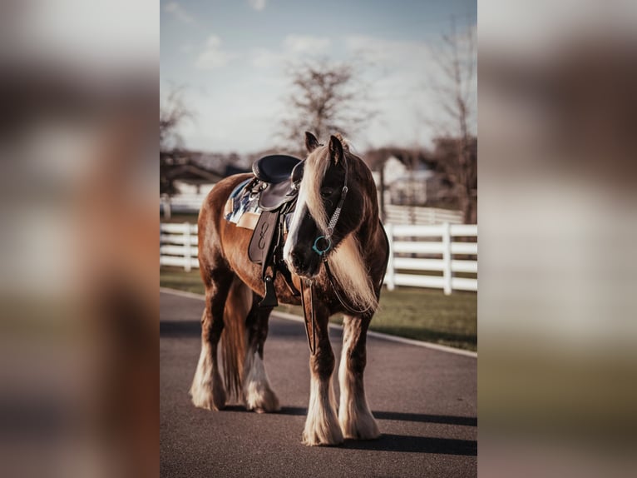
What's the range from the camera to the bridle? A rough figure will do. Tell me briefly. Looks like 5.2 m.
